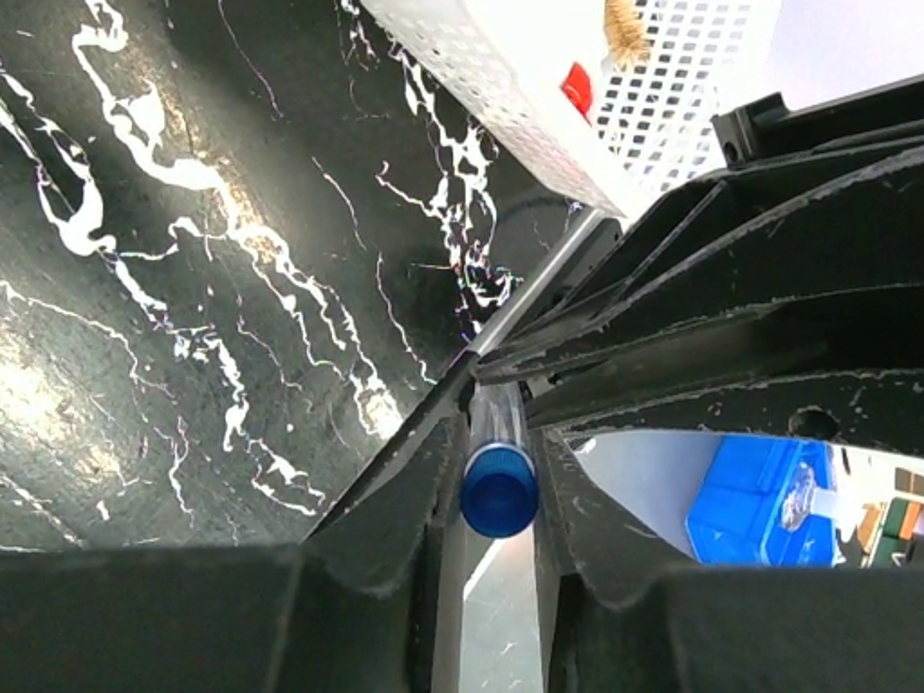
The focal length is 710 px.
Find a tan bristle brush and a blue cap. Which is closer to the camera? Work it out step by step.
Tan bristle brush: pixel (625, 29), depth ≈ 45.8 cm
Blue cap: pixel (500, 489), depth ≈ 11.9 cm
Comparison: 11.9 < 45.8
Closer: blue cap
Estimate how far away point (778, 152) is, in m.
0.181
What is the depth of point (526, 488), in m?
0.119
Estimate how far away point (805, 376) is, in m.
0.141
